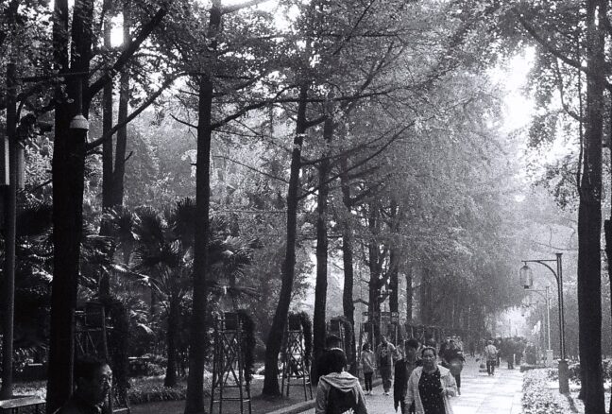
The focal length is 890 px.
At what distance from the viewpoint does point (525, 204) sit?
66.9 metres

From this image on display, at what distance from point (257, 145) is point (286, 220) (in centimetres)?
261

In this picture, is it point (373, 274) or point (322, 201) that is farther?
point (373, 274)

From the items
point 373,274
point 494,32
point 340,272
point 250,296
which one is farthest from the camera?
point 340,272

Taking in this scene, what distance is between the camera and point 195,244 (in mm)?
19763

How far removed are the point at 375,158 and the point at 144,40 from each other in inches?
616

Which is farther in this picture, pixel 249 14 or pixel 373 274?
pixel 373 274

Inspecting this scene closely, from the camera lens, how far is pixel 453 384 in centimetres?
1120

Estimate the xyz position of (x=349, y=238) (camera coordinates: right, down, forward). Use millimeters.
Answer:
(1480, 1072, 29913)

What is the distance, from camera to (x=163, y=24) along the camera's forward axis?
538 inches

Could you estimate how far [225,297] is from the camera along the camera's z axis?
33190 mm

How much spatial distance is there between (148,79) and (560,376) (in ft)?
53.0

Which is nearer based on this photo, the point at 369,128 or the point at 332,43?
the point at 332,43

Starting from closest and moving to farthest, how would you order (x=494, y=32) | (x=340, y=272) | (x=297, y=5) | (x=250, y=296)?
(x=494, y=32) → (x=297, y=5) → (x=250, y=296) → (x=340, y=272)

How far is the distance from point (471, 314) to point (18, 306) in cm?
6264

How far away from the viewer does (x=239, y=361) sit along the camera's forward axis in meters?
18.3

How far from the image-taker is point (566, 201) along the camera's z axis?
2229cm

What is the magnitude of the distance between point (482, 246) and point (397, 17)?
83.2 feet

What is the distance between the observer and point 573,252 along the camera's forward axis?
72.6 m

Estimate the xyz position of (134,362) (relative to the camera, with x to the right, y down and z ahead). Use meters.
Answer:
(-6.07, 5.50, 30.99)

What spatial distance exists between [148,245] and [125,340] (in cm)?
773

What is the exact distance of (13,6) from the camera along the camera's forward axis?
12.5 m

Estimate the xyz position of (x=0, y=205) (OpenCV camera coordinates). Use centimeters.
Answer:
(-471, -2, 1357)
